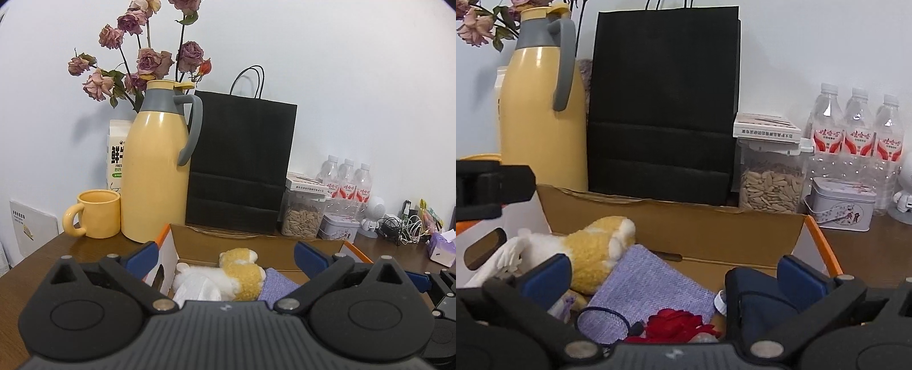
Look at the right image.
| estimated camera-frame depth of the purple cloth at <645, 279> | 0.268 m |
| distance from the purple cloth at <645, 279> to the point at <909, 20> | 0.650 m |
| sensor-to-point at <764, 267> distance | 0.342 m |
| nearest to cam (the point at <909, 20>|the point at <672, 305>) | the point at <672, 305> |
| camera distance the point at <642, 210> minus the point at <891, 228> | -0.118 m |
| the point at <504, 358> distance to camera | 0.047 m |
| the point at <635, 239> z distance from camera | 0.359 m |
